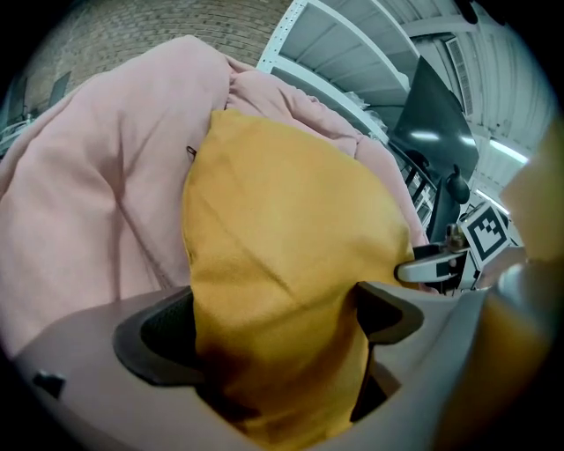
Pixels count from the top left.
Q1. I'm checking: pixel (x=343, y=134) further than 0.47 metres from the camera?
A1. no

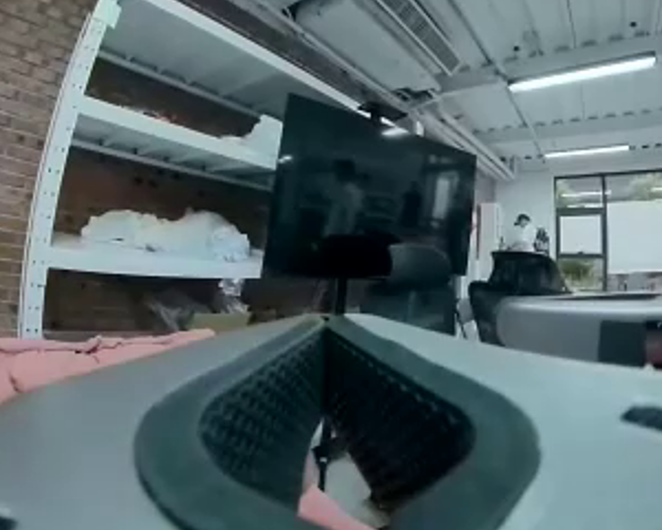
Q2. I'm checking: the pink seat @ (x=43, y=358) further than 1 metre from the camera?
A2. no

